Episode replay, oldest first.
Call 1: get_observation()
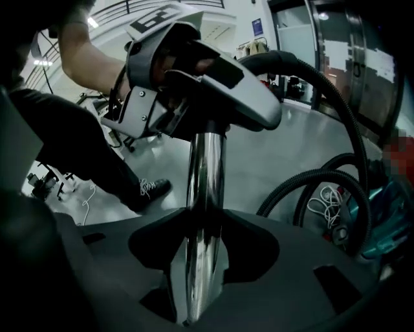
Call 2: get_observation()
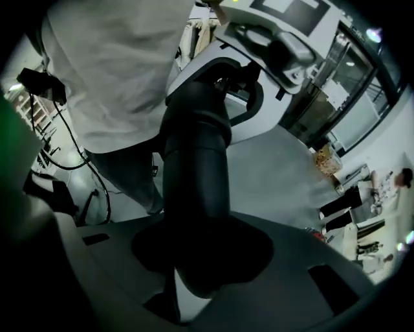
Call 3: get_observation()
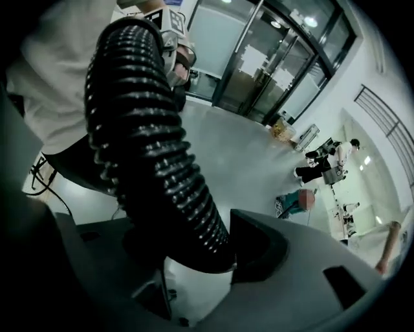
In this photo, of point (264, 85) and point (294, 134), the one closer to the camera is point (264, 85).
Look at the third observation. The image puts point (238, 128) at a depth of 1969 millimeters.
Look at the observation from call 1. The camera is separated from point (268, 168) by 538 millimeters.
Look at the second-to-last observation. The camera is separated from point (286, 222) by 860 millimeters.
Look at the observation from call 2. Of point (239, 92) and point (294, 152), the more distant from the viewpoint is point (239, 92).
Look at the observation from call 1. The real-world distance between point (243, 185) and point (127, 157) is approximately 1302 millimeters.
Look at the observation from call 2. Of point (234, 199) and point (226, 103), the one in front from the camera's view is point (234, 199).
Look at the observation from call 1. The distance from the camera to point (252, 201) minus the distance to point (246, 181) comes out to -96 millimeters.
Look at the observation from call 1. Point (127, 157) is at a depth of 1036 millimeters.
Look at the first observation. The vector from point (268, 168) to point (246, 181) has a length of 174 millimeters.
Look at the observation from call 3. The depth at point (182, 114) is 1630 millimeters.
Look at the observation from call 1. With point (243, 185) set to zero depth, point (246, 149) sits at 223 millimeters.
